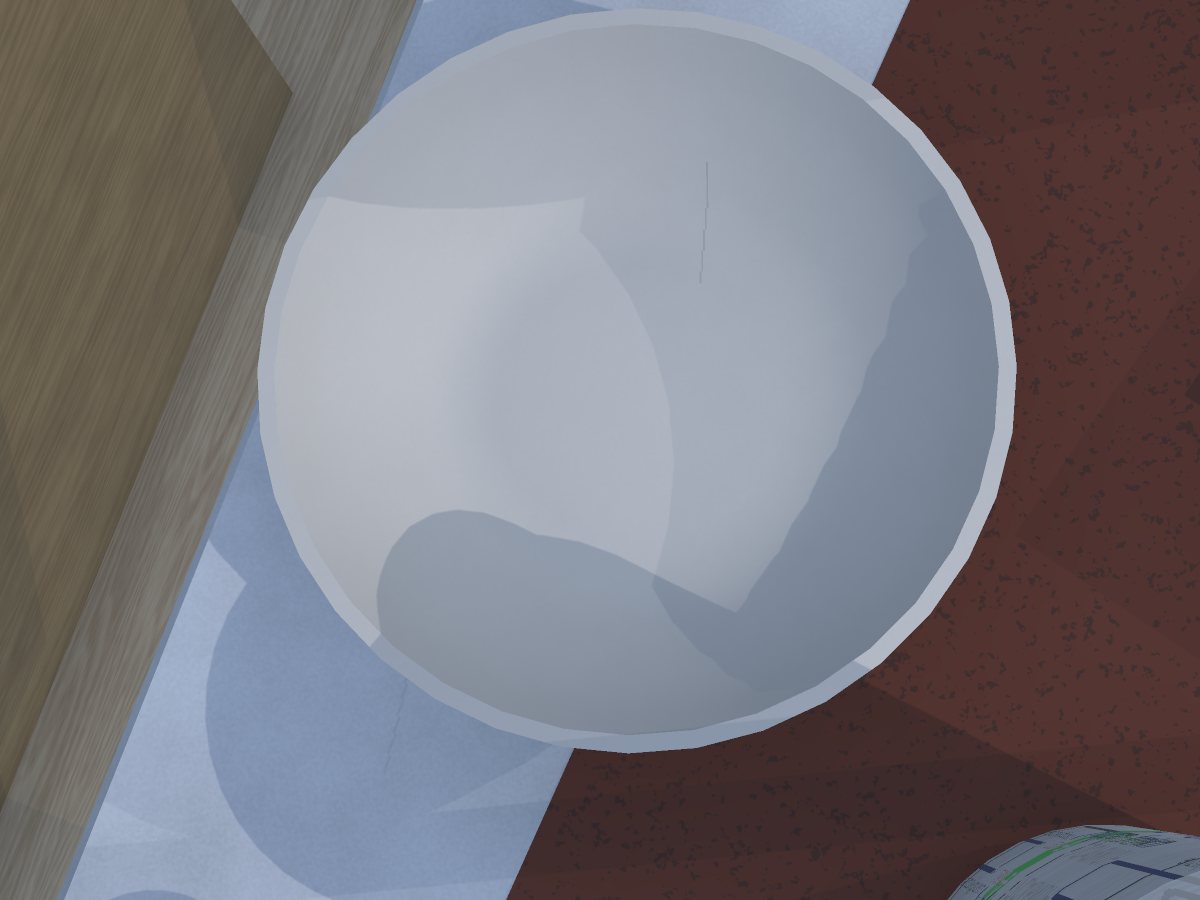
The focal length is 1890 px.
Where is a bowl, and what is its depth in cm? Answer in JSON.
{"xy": [636, 380], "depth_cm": 35.4}
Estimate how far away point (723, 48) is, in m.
0.337
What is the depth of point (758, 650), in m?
0.331
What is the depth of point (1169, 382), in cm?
35.1
